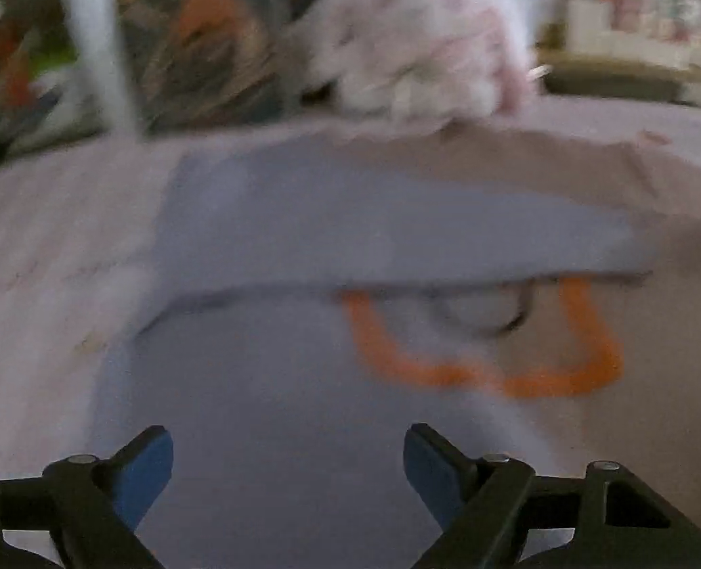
Guess how far the surface at (456,396) is from the lens.
20.4 cm.

Locate the sweater with one point.
(275,387)

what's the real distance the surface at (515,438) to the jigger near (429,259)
Jigger not visible.

Say the depth of the surface at (141,563).
5.8 cm.

